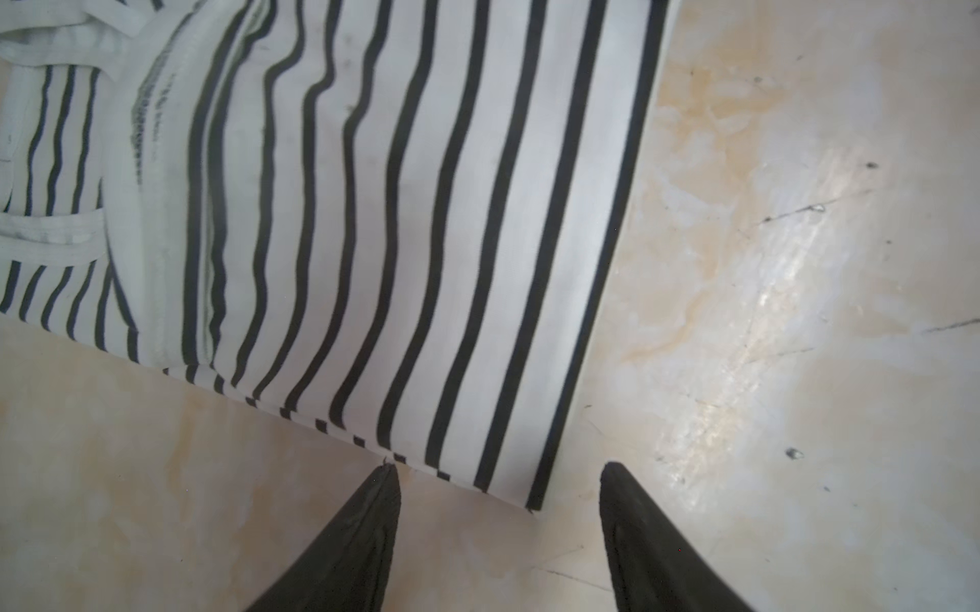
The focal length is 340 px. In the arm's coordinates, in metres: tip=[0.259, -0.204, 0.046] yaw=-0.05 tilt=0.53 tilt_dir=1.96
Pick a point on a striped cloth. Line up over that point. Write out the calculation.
Striped cloth: at (413, 334)
Spot straight below the gripper: (514, 436)
Error right in the image ≈ -0.041 m
Error up in the image ≈ 0.037 m
Image right, in the arm's axes = (cos(yaw), sin(yaw)) = (cos(-0.05), sin(-0.05)) = (0.999, -0.050)
Image up, in the arm's axes = (-sin(yaw), cos(yaw)) = (0.050, 0.999)
Move = error right × image right + error up × image up = -0.041 × (0.999, -0.050) + 0.037 × (0.050, 0.999) = (-0.039, 0.039) m
New position = tip + move = (0.259, -0.204) + (-0.039, 0.039) = (0.220, -0.165) m
Distance to move = √((-0.039)² + 0.039²) = 0.055 m
Lined up before moving (within 0.02 m)? 0.055 ≥ 0.02, so no
